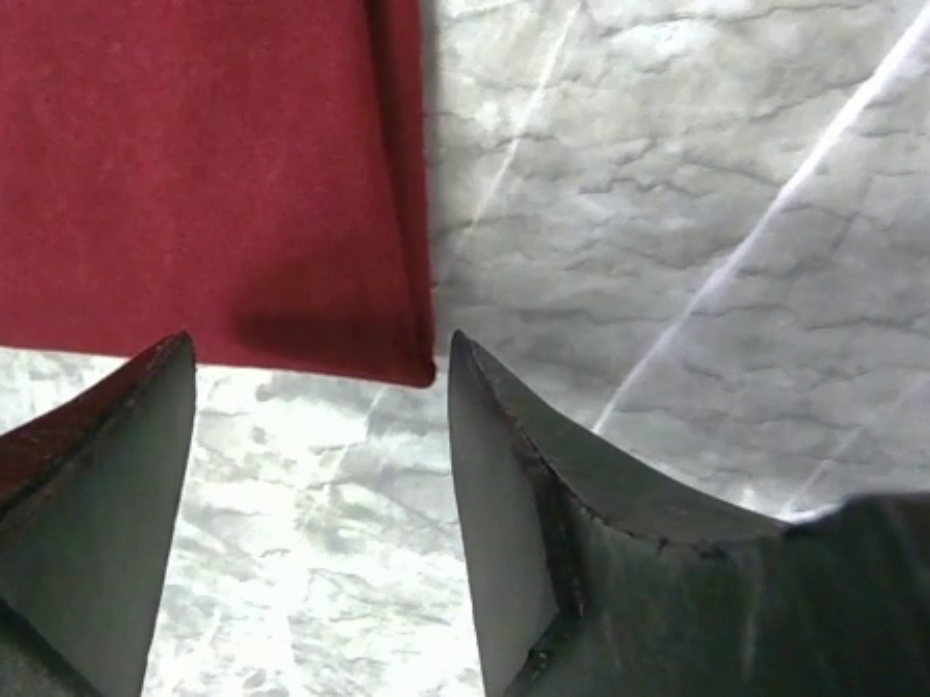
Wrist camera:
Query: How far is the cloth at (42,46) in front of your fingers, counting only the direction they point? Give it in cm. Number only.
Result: 5.3
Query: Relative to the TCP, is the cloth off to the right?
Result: no
